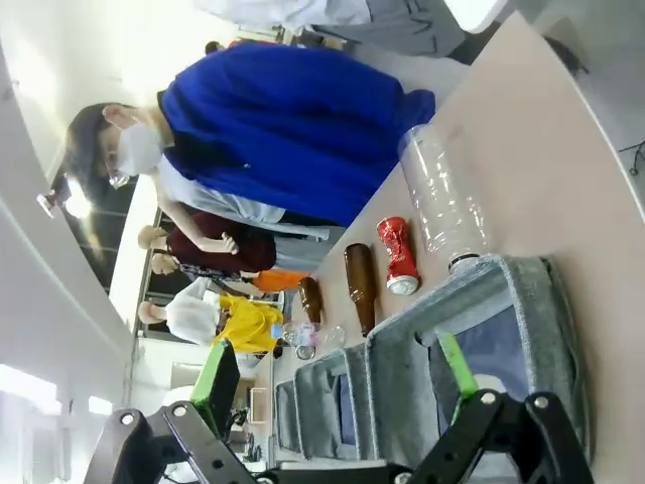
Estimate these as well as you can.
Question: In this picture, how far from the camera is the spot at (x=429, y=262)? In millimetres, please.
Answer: Roughly 549 mm

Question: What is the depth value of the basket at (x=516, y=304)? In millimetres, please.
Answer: Roughly 269 mm

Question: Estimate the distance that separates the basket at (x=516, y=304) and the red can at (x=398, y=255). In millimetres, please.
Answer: Roughly 313 mm

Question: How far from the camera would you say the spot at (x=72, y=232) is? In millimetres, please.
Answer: Roughly 3522 mm

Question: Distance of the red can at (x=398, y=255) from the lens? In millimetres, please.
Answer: Roughly 578 mm

